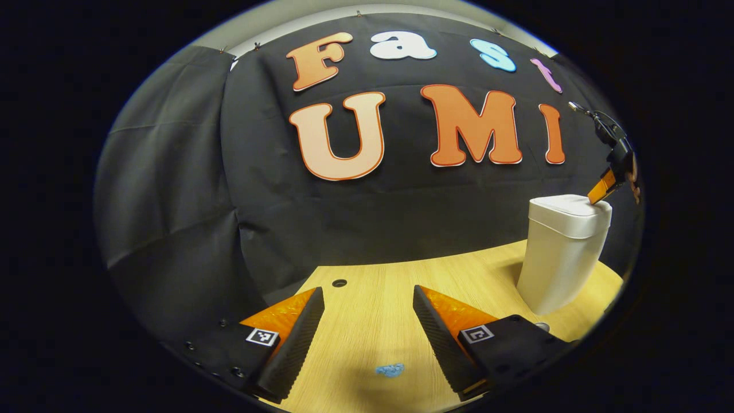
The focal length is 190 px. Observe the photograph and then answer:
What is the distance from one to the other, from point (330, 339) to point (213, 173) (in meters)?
0.66

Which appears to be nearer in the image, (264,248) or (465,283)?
(465,283)

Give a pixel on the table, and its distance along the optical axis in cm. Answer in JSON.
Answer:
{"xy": [373, 322], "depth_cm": 36.2}

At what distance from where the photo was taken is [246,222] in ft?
1.86

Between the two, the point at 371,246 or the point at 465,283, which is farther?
the point at 371,246

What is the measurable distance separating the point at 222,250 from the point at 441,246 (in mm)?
776

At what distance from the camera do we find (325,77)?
47.6 centimetres

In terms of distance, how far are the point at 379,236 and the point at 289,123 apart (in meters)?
0.57

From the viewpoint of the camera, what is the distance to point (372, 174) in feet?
1.89

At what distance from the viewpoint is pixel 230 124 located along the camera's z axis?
46.6 centimetres

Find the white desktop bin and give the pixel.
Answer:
(564, 257)

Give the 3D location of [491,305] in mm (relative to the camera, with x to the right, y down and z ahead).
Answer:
(310, 269, 318)

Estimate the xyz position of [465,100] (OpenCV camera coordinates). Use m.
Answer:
(0.328, -0.413, 0.440)

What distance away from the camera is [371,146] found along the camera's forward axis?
54.3 cm

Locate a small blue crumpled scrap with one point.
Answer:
[390, 370]

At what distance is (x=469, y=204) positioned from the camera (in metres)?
0.57

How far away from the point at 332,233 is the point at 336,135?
39.1 cm

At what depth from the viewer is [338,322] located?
0.37 metres

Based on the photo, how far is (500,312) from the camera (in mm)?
279
